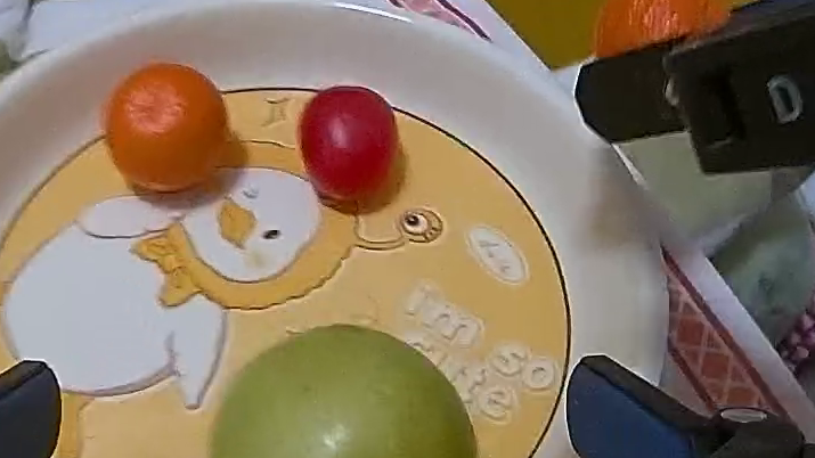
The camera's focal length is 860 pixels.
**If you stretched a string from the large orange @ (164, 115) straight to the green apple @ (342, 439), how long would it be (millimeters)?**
120mm

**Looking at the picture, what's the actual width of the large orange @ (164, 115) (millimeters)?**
35mm

